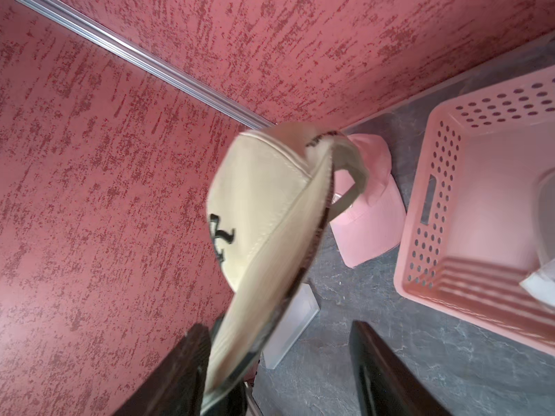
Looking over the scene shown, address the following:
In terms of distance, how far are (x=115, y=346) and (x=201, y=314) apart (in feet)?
0.66

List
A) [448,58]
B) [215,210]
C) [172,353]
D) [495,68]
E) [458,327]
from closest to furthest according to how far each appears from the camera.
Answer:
[172,353]
[215,210]
[458,327]
[495,68]
[448,58]

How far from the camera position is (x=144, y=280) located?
597mm

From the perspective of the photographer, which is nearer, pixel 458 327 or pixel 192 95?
pixel 458 327

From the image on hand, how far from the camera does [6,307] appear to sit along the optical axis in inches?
18.80

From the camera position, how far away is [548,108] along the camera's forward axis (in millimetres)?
274

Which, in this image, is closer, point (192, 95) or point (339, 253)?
point (339, 253)

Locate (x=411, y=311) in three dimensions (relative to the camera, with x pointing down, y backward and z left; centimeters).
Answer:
(14.8, -36.0, -20.5)

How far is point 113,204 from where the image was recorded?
0.57 metres

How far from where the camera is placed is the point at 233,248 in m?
0.18

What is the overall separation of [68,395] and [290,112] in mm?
834

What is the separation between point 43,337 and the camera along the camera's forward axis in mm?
503

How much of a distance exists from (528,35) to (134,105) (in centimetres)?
78.5

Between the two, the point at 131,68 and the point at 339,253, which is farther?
the point at 131,68

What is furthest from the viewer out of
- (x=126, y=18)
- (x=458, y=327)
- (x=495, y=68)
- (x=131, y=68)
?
(x=131, y=68)

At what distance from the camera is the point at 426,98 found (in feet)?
1.46

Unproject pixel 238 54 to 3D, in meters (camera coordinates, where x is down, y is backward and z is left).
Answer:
(-0.322, -0.520, 0.088)

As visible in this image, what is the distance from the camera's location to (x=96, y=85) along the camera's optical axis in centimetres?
55.9

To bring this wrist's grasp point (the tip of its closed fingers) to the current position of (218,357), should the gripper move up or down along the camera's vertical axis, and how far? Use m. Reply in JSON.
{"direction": "down", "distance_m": 0.030}

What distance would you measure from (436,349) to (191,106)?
28.90 inches

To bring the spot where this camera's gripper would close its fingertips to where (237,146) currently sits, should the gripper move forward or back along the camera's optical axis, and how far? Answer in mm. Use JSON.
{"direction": "forward", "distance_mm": 97}

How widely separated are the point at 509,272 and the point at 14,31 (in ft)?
3.17

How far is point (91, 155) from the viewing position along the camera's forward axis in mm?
551

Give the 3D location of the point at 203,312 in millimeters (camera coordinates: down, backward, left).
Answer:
(274, -663, 209)

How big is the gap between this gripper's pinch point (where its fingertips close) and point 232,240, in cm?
9.4

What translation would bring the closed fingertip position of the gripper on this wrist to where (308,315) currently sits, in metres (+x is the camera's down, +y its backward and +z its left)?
(0.180, -0.443, -0.070)

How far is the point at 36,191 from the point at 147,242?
24.3 centimetres
